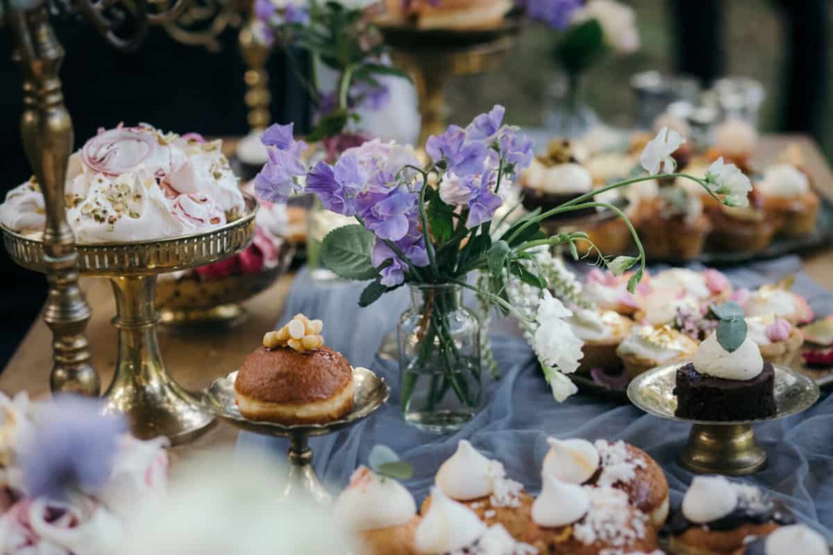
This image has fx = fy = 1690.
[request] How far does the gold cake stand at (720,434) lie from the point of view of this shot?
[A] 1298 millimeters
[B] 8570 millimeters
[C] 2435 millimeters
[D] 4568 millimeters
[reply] A
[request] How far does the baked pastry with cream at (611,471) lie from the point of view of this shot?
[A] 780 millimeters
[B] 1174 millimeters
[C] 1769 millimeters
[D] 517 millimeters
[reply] B
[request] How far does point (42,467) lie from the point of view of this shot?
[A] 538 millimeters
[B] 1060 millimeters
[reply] B
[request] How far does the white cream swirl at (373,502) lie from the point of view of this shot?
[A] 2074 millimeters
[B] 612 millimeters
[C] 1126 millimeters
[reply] C
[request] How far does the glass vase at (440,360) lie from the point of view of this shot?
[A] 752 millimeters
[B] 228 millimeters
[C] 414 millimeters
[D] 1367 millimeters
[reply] D
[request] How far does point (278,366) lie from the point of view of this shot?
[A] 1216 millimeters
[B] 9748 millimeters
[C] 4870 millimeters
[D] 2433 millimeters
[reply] A
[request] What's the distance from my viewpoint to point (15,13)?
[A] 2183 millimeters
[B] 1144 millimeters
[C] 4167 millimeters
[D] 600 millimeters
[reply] B
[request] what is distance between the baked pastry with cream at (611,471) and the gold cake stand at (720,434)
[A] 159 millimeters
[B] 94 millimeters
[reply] A
